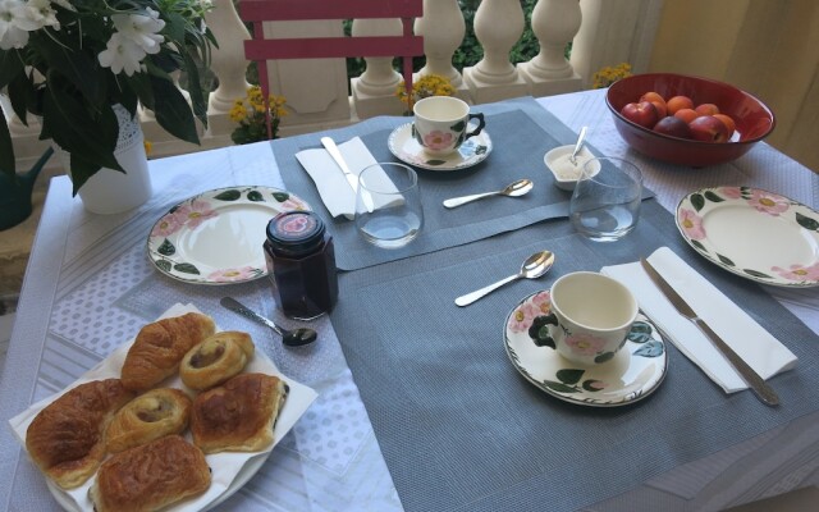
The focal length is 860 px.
Prompt: is the croissant near x=74, y=432 more distant from the lens than the silver knife near x=714, y=338
(yes/no)
Response: no

Prompt: Distance of the white cloth napkin near x=708, y=311 from the lens?
Response: 82.5 cm

Prompt: What's the camera depth reading for the red bowl near x=699, y=94?
Response: 114.0 cm

Prompt: Give me the direct distance from the silver knife near x=714, y=338 to the blue placemat near x=490, y=174.
Response: 35.7 cm

Prompt: Answer this for the image: the blue placemat near x=490, y=174 closer to the camera than the floral pattern plate near x=581, y=378? (yes/no)
Response: no

Prompt: Please tell me the depth of pixel x=801, y=231 as seen from the camera.
Response: 92.4 cm

Prompt: Distance between the red bowl near x=699, y=94 and the floral pattern plate near x=581, y=378 please
Response: 55.5 cm

Prompt: Of the two, pixel x=669, y=266 and pixel x=643, y=402, which one is farther back?
Response: pixel x=669, y=266

